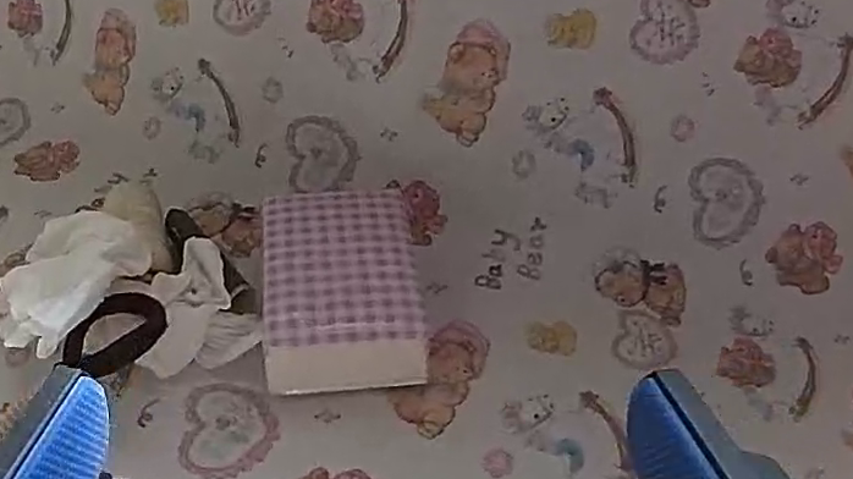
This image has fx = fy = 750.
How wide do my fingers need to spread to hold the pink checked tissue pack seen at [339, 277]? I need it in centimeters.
4.9 cm
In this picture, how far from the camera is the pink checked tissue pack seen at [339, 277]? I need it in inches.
9.4 in
